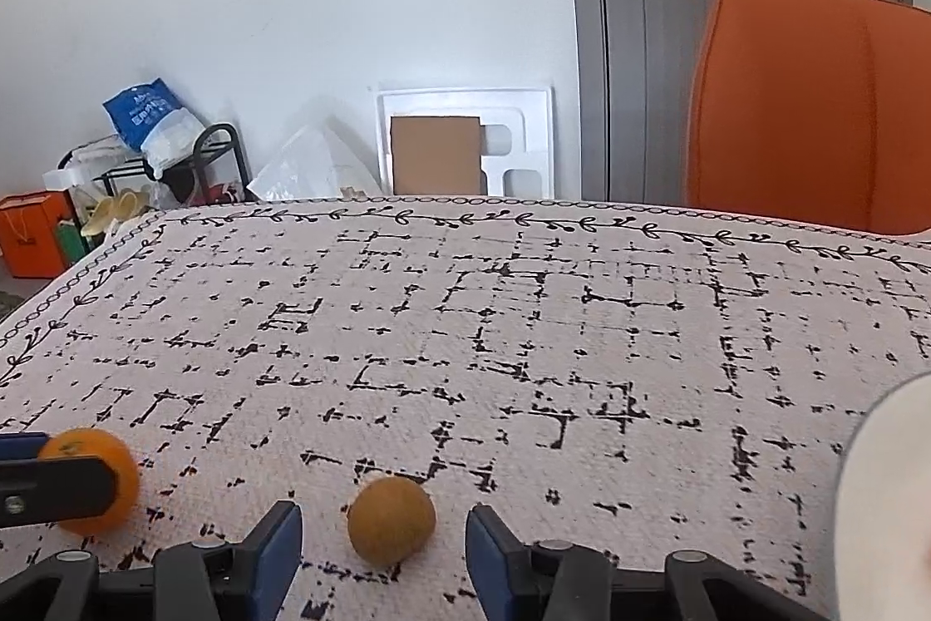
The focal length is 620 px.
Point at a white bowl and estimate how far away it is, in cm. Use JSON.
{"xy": [897, 451], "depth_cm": 14.6}
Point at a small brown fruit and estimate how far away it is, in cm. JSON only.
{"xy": [391, 519], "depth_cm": 18.1}
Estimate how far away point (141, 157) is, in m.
1.75
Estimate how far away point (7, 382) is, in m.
0.31
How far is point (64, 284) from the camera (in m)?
0.40
